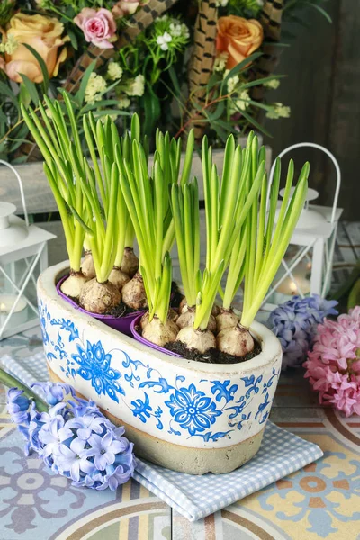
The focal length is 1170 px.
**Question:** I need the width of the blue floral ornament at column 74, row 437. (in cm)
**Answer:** Close to 7.4 cm.

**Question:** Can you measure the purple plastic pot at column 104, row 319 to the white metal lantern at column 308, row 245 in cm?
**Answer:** 35.9 cm

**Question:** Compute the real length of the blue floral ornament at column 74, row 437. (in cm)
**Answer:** I'd guess 14.2 cm.

